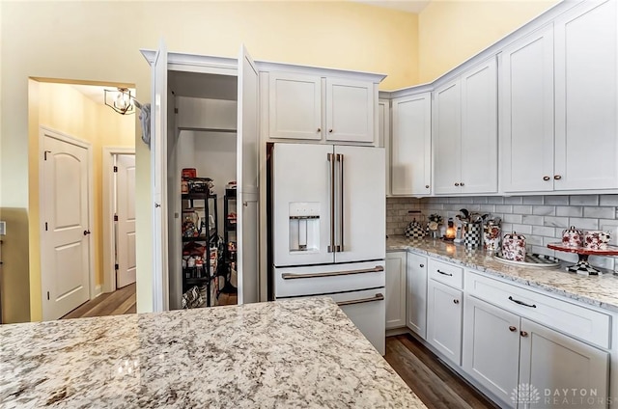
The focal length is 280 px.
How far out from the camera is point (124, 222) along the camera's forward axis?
4.32m

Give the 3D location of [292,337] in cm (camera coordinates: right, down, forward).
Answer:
(-5, 40, 86)

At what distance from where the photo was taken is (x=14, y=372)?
690 millimetres

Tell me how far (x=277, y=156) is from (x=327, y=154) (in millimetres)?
385

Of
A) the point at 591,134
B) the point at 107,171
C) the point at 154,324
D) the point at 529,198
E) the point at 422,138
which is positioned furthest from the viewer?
the point at 107,171

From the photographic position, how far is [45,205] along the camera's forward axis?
2.98 meters

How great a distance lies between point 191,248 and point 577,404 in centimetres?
280

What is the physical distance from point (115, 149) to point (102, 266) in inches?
66.2

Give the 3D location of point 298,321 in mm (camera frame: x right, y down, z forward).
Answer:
(-35, 400, 968)

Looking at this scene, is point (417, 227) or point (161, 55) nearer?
point (161, 55)

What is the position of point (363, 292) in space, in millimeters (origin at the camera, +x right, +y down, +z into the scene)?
(439, 711, 2283)

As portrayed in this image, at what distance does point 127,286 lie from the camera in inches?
171

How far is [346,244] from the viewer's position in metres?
2.22

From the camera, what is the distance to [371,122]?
2.48 m

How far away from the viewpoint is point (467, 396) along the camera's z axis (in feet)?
6.22

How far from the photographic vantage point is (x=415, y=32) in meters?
3.31

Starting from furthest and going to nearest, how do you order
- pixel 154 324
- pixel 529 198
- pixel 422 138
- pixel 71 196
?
pixel 71 196 > pixel 422 138 > pixel 529 198 > pixel 154 324

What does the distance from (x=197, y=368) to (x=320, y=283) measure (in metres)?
1.53

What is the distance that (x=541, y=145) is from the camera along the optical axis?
1778mm

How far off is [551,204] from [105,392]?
2592mm

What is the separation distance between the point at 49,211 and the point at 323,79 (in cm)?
318

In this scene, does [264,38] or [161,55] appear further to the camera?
[264,38]
